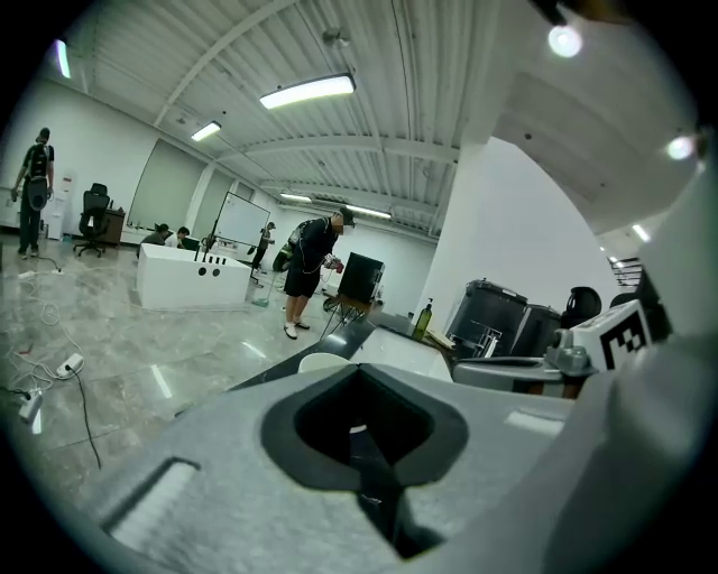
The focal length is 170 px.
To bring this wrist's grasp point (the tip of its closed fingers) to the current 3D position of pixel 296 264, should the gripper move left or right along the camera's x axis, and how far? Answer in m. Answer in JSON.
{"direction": "left", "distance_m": 0.755}

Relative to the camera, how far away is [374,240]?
4.343m

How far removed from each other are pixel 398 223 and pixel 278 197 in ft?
11.988

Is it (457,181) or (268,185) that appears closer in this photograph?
(457,181)

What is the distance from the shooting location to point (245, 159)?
10.018ft

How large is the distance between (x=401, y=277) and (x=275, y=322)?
10.058 ft

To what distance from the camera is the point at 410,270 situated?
416.0cm

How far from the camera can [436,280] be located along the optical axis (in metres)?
1.341

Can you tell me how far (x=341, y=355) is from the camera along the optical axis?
0.378 meters

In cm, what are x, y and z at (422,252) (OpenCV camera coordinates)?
(160.2, -82.3, 410.9)

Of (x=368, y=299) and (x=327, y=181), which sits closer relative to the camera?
(x=368, y=299)

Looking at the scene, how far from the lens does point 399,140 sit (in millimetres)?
1844

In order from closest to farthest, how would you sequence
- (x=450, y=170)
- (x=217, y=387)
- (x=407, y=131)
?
1. (x=217, y=387)
2. (x=407, y=131)
3. (x=450, y=170)

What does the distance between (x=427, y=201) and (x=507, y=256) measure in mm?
2644

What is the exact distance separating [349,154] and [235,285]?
9.301 ft

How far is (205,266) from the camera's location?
1.651 metres

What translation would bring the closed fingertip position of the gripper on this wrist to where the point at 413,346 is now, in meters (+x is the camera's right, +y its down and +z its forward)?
(0.214, 0.201, 0.543)

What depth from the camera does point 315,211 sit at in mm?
4335

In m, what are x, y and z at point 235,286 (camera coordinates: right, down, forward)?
(-1.813, 0.020, 2.150)

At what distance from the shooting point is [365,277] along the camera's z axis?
1.831 m

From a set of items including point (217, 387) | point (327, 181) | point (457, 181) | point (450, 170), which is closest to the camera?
point (217, 387)

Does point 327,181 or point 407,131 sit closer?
point 407,131

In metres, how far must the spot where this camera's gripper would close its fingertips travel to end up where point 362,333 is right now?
0.474

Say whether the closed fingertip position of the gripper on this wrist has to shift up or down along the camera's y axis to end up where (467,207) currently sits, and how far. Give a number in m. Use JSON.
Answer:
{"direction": "up", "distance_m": 0.733}

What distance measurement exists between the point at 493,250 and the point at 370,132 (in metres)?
2.208

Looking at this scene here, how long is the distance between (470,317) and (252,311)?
2.779 m

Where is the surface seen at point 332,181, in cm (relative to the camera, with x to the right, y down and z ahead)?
(-64.9, -254.5, 372.4)
